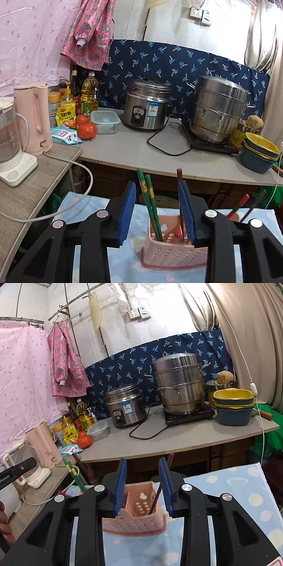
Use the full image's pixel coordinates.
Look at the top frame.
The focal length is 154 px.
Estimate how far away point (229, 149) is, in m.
0.758
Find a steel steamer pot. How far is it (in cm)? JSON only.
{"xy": [219, 110], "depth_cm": 66.3}
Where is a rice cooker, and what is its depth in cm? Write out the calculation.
Position in the image: (146, 107)
Opposite edges: (142, 131), (150, 81)
Size in the image = √((150 − 142)² + (131 − 81)²) = 51 px
True size ≈ 26.2 cm
Depth = focal length × true size ÷ size in the image = 154 × 26.2 ÷ 51 = 79.1 cm
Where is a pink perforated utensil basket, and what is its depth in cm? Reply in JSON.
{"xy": [174, 252], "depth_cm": 21.4}
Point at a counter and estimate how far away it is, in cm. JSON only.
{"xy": [156, 155], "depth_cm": 64.4}
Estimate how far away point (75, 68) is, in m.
0.836
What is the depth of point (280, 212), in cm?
72.1
